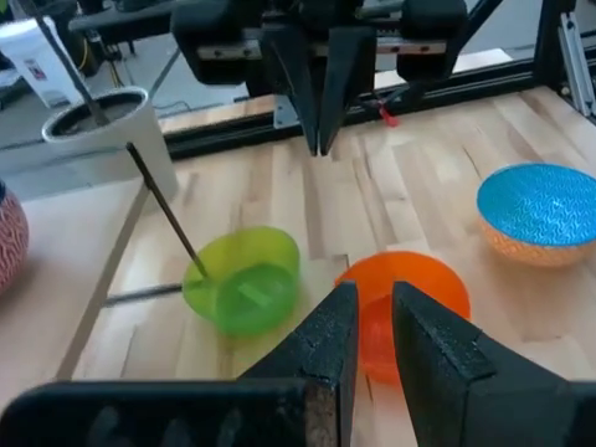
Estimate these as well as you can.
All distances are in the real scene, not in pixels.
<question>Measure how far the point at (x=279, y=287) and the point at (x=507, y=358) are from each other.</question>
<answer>14.6 inches.</answer>
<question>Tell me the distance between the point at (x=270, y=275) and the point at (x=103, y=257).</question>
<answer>7.2 inches.</answer>
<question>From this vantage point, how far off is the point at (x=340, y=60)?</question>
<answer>9.8 inches.</answer>
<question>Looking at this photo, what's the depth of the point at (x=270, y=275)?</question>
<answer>17.4 inches.</answer>
